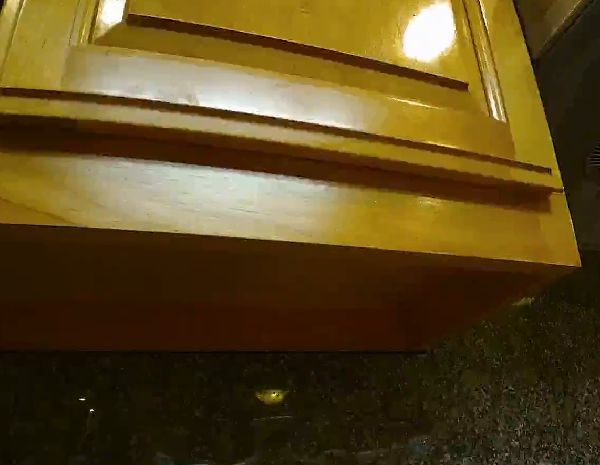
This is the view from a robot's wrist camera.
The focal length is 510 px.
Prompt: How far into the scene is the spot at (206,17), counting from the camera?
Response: In camera coordinates, the spot at (206,17) has a depth of 35.9 cm.

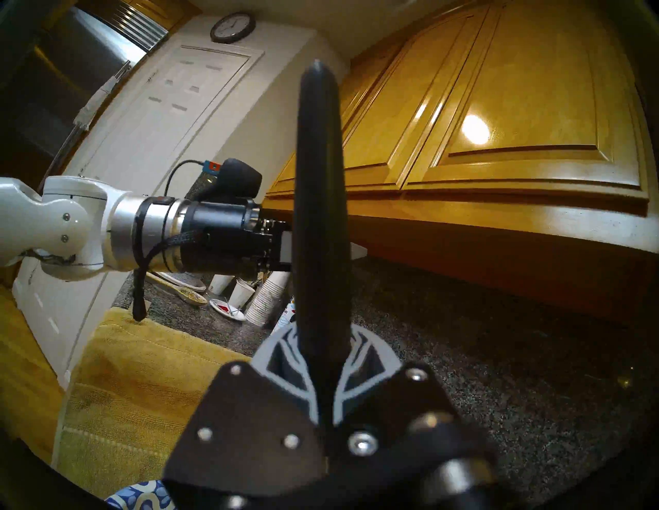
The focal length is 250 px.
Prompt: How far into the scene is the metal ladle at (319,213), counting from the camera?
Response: In camera coordinates, the metal ladle at (319,213) has a depth of 8.0 cm.

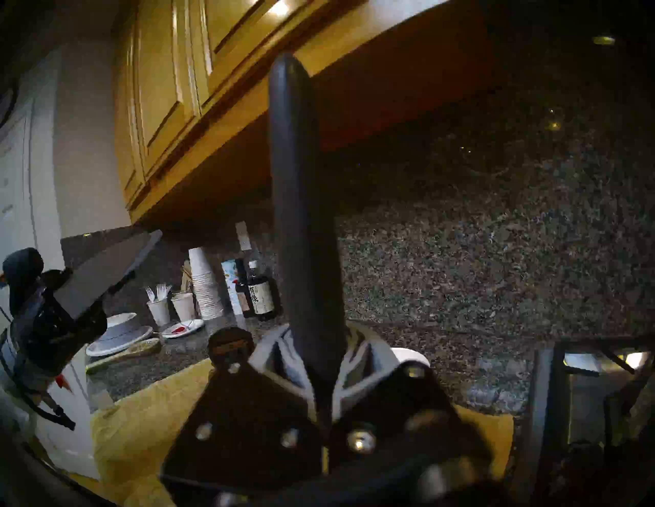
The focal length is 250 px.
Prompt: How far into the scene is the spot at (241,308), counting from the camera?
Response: In camera coordinates, the spot at (241,308) has a depth of 91.6 cm.

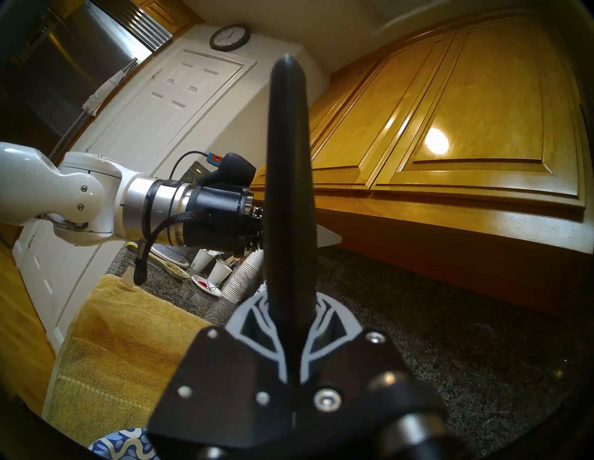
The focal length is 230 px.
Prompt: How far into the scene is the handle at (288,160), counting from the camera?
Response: In camera coordinates, the handle at (288,160) has a depth of 8.1 cm.

